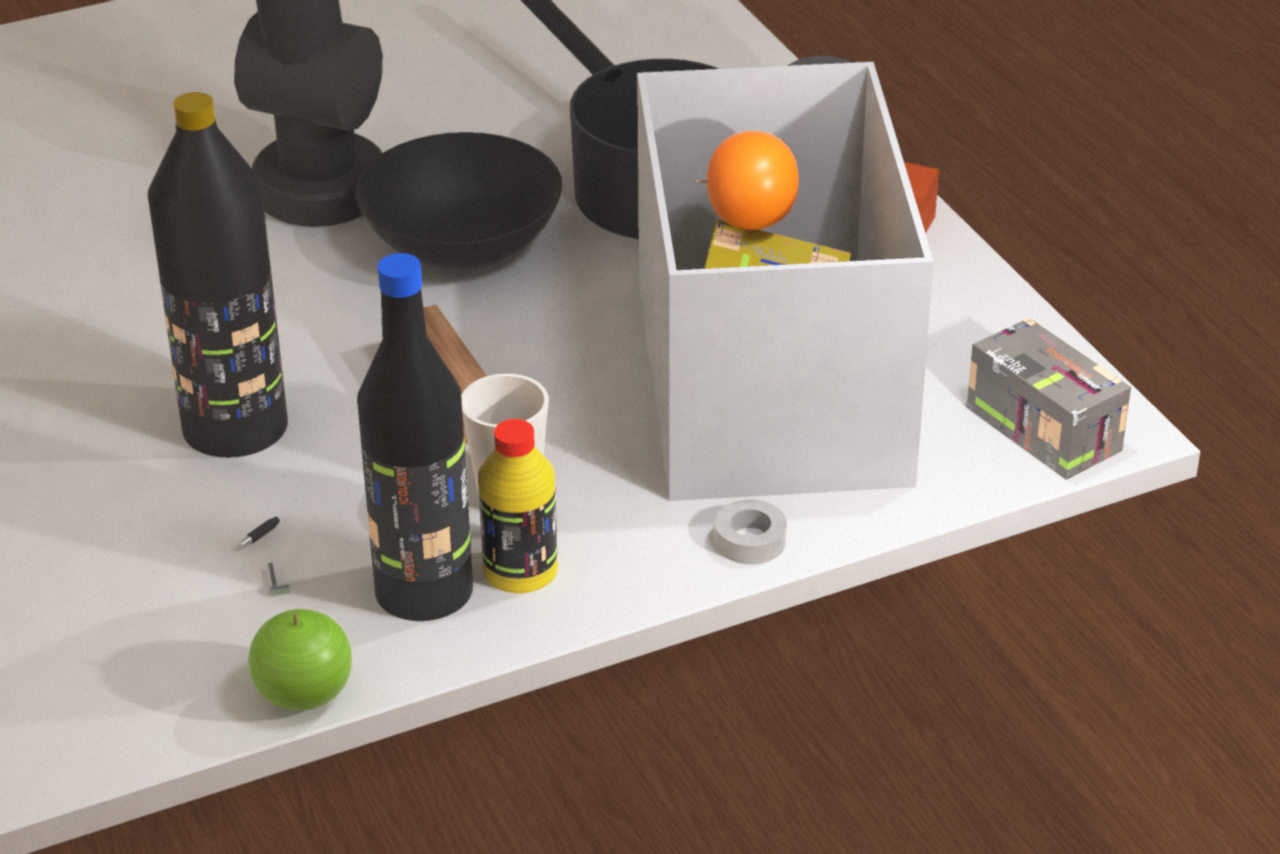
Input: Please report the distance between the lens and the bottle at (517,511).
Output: 1.94 m
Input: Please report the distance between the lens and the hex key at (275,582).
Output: 1.99 m
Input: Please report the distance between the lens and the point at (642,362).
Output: 2.22 m
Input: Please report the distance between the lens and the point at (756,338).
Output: 1.98 m
